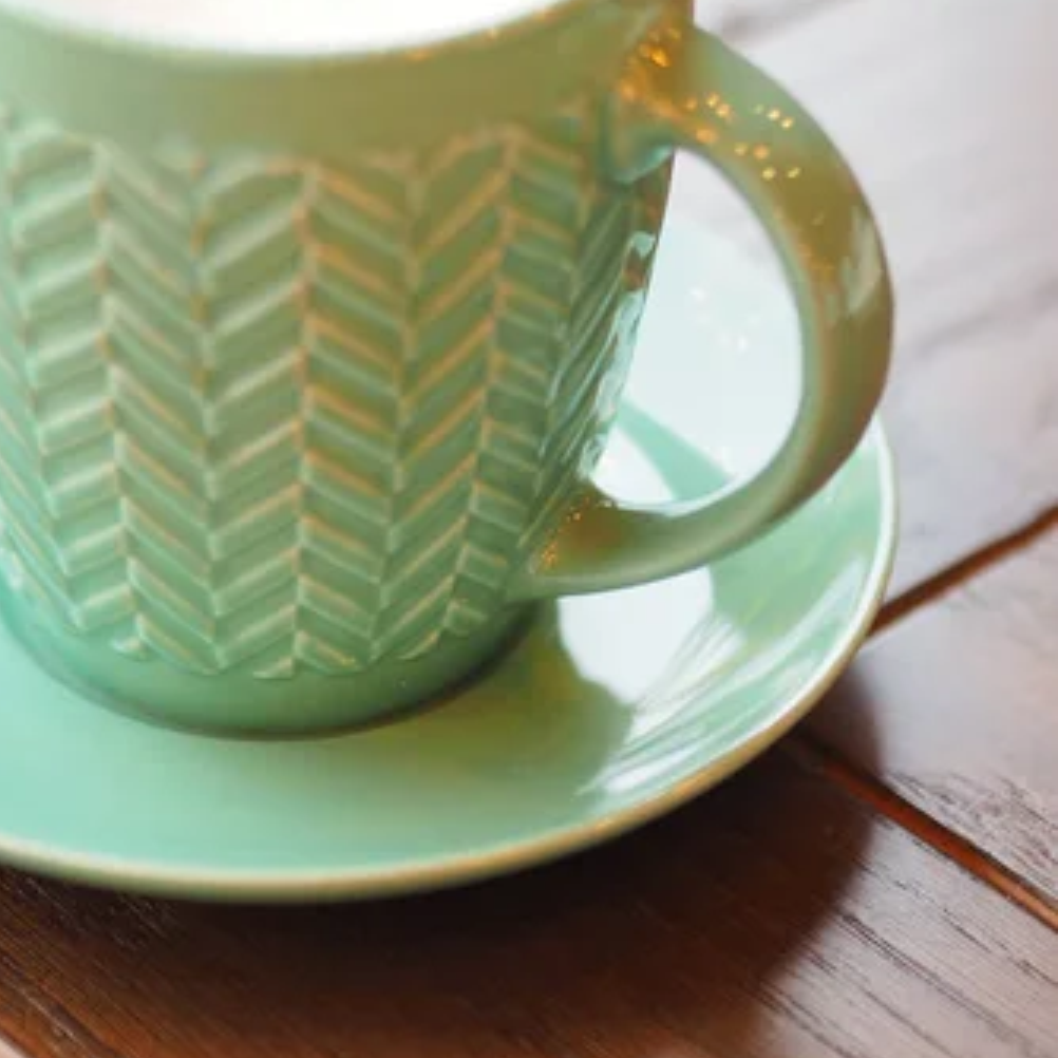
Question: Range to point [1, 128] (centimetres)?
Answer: 37.9 cm

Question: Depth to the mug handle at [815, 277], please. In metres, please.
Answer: 0.386 m

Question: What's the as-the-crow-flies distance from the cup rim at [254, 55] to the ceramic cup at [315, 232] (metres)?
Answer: 0.020 m

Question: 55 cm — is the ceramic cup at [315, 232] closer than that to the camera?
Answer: yep

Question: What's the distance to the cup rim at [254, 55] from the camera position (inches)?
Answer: 14.4 in

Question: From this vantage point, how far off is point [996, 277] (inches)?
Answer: 19.8 in

